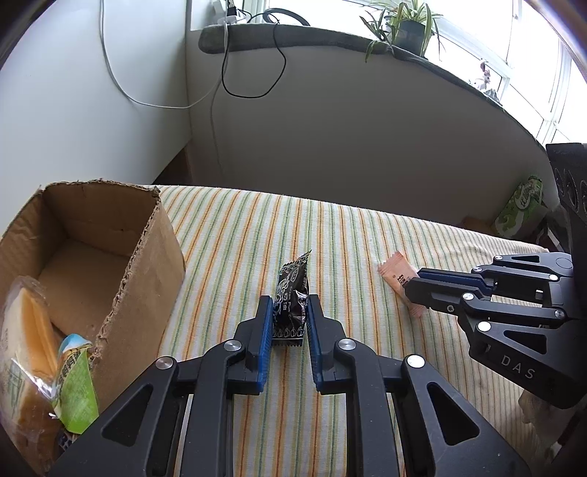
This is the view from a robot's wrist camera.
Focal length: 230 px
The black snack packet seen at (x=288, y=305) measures 1.7 centimeters across.
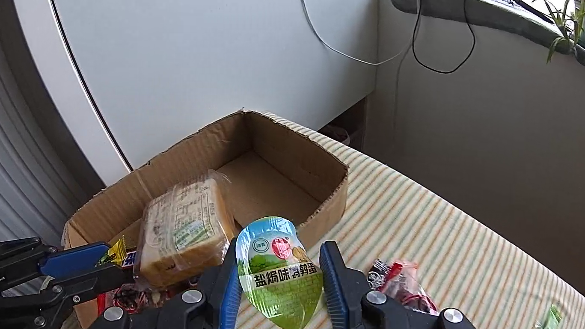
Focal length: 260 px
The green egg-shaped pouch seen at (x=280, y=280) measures 3.0 centimeters across.
